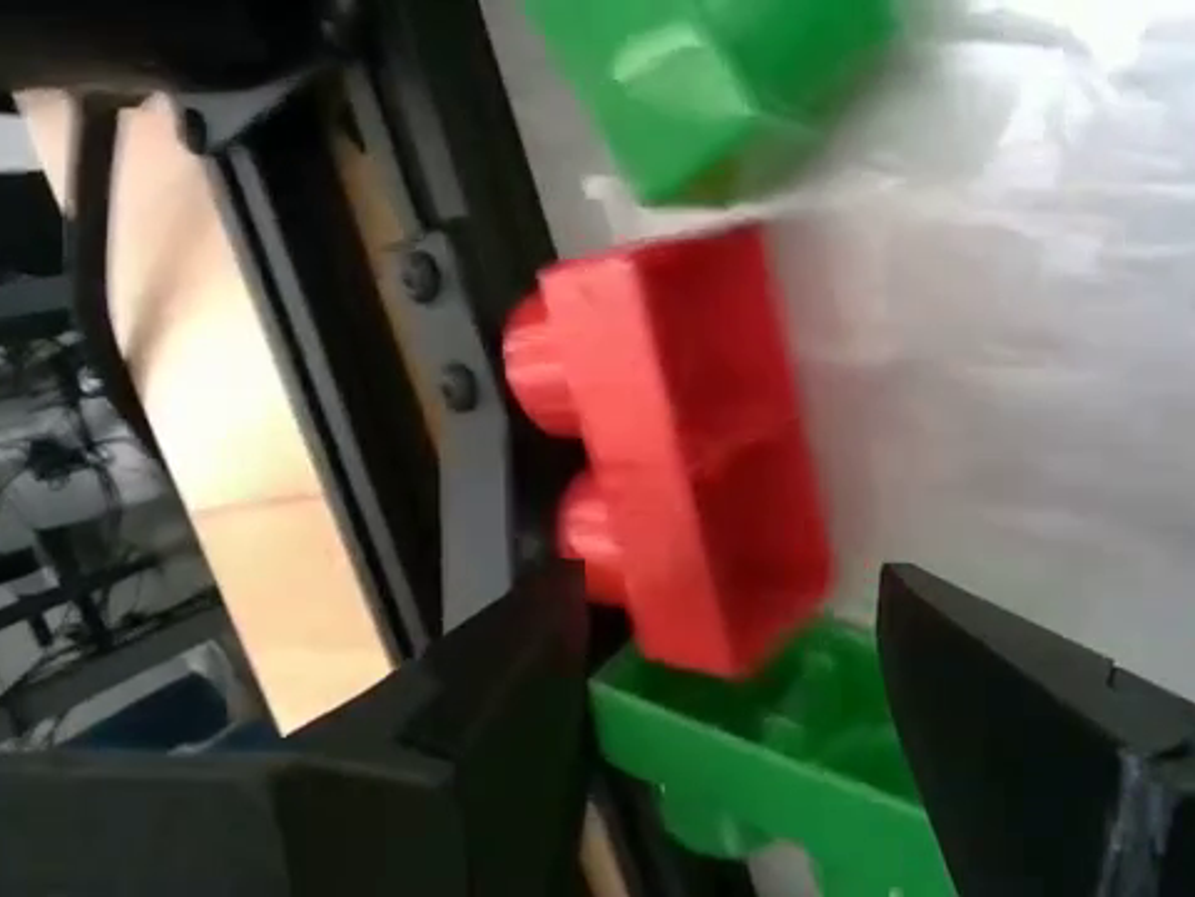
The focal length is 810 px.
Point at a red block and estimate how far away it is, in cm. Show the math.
Pixel: (680, 454)
Opposite edges: (624, 247), (713, 674)
Span in the image = √((713 - 624)² + (674 - 247)²) = 436 px
True span ≈ 6.5 cm
Distance from the camera = focal length × true span / span in the image = 810 × 6.5 / 436 = 12.1 cm
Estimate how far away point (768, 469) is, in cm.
13.1
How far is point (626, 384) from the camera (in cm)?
11.8
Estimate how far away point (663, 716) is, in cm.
13.1
